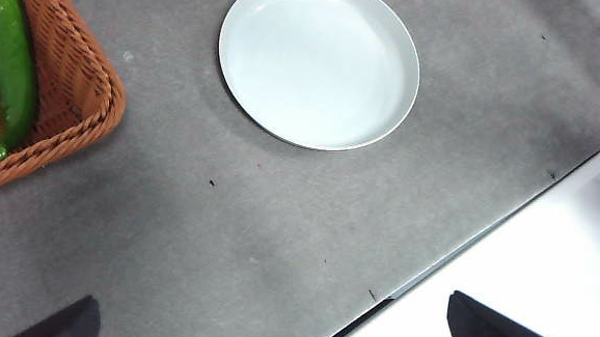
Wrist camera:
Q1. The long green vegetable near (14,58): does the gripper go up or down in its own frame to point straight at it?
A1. up

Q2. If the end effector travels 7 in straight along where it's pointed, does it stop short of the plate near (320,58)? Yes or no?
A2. Yes

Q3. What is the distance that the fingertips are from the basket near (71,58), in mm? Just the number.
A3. 302

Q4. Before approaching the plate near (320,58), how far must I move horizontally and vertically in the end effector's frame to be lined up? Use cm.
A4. right by 4.1, up by 3.5

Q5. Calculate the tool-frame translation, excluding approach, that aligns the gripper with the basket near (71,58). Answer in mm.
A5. left by 152, up by 42

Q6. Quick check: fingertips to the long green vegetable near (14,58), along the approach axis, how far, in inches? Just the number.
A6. 10.4

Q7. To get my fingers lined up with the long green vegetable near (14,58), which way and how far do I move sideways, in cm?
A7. left by 19.7

